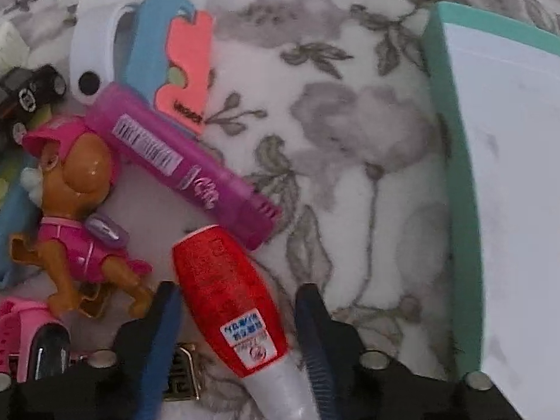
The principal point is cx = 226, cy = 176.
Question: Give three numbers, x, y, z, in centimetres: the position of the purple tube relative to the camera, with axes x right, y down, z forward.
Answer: (-4.1, -2.9, 12.0)

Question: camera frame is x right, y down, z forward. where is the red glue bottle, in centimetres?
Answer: (0.0, 3.5, 10.9)

